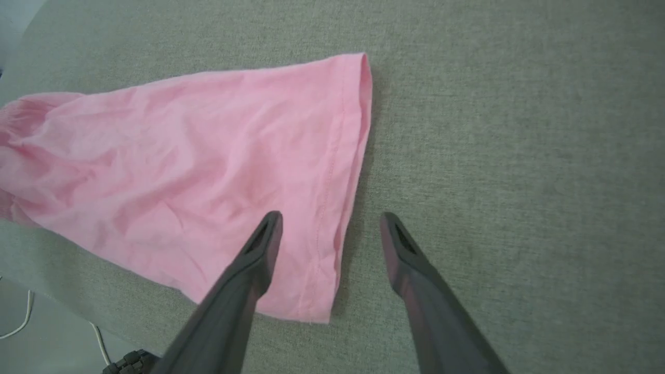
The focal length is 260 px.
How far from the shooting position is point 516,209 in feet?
0.456

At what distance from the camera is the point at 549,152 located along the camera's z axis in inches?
5.50

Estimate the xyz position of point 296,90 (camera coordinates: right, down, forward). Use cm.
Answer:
(-2.2, -6.2, 16.6)

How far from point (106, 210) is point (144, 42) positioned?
17.6 cm

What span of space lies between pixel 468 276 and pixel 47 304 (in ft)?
3.470

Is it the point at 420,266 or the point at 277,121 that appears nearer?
the point at 420,266

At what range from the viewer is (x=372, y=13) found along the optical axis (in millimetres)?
188

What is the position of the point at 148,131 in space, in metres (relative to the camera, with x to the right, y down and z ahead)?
(-0.138, -0.041, 0.192)

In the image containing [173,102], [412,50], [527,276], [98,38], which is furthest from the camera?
[98,38]

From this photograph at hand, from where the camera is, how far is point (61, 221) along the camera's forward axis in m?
0.196

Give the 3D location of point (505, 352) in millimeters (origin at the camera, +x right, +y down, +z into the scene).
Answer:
(92, 88, 131)

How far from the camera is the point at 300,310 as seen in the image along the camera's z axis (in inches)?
5.77

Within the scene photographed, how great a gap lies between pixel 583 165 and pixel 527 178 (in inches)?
1.18

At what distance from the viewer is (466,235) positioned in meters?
0.144

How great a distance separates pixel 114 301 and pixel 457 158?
290 millimetres

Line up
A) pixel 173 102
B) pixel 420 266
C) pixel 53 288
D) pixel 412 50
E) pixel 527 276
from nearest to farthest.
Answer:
1. pixel 420 266
2. pixel 527 276
3. pixel 412 50
4. pixel 173 102
5. pixel 53 288

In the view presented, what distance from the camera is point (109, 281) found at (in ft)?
0.705

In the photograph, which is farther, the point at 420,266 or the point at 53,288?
the point at 53,288

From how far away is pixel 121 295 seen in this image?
0.688ft

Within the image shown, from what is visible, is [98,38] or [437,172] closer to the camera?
[437,172]

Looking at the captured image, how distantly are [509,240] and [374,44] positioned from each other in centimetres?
15.1

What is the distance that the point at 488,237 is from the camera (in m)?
0.141

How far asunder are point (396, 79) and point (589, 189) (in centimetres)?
12.5
